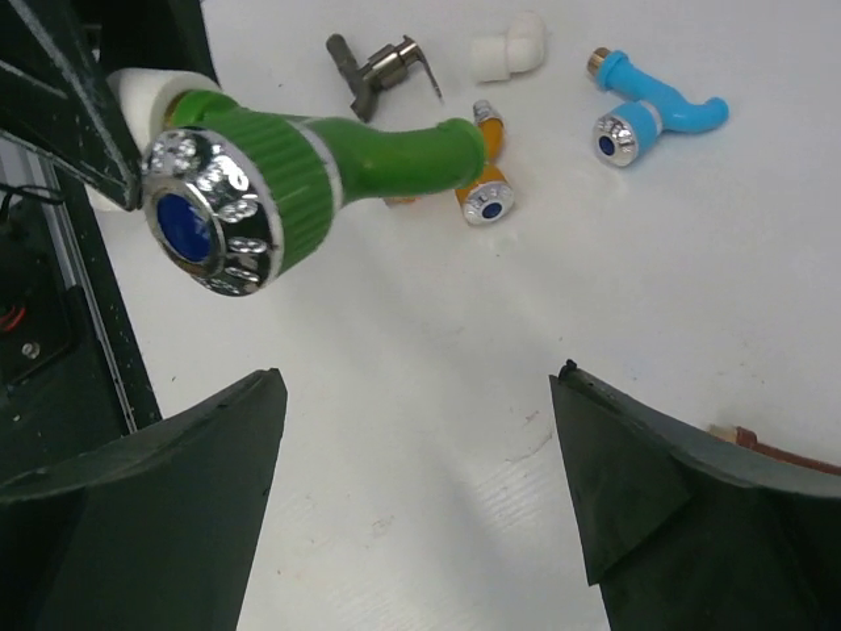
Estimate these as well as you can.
The gap between the jaw tips and the white elbow fitting at pixel (497,55) is about 13.7 inches.
To line the gripper up with the blue faucet, it needs to move 5.5 inches to the right.
To be level with the blue faucet, the gripper must still advance 9.4 inches.
